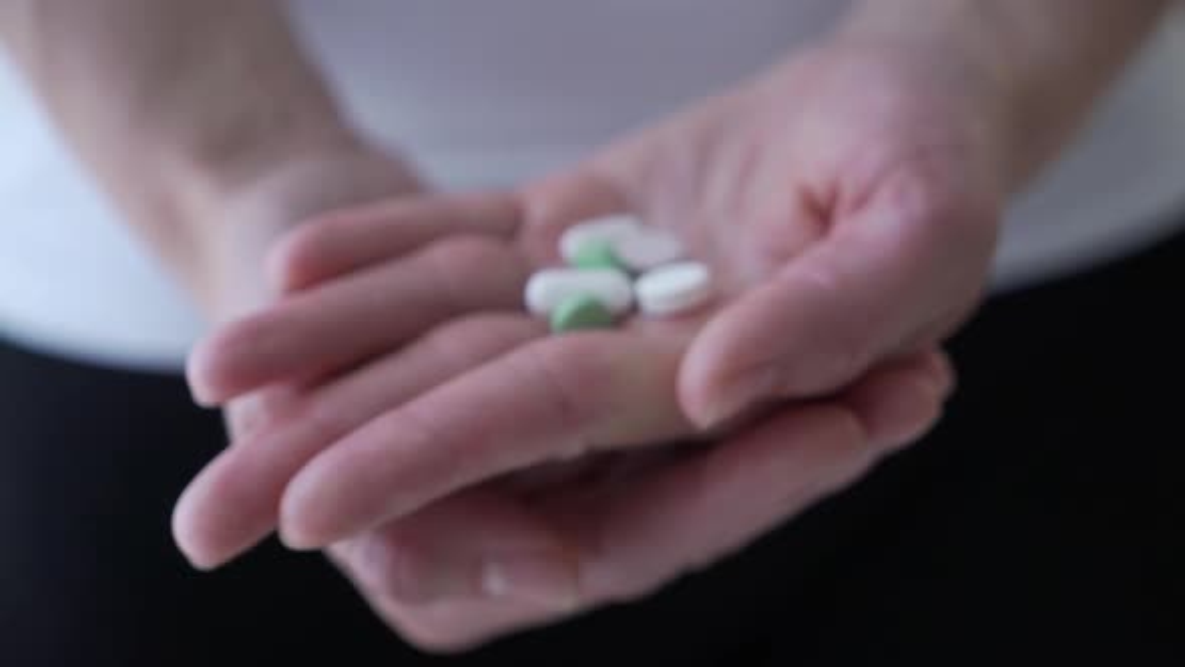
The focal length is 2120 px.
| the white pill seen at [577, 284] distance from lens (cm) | 35.4 |
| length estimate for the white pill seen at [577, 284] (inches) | 0.7 |
